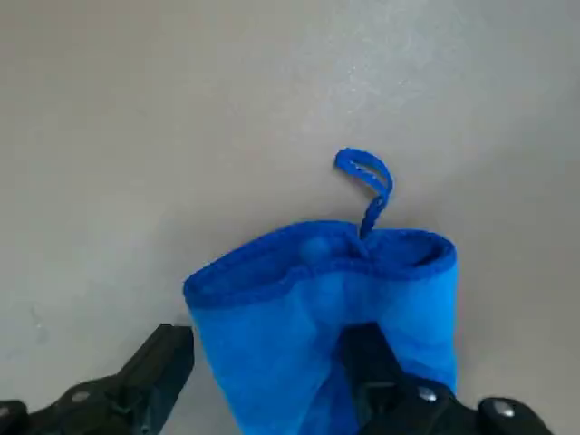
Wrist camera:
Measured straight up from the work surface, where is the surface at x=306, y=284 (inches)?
1.3 inches

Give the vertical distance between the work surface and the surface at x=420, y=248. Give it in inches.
0.7 inches

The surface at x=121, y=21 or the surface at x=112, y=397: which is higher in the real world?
The surface at x=112, y=397

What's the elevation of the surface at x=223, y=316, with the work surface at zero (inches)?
1.6 inches

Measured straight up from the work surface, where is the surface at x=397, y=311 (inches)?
1.4 inches

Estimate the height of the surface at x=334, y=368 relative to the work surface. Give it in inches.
1.3 inches

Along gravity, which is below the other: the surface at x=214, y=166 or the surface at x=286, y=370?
The surface at x=214, y=166

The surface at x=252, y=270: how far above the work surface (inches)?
0.8 inches

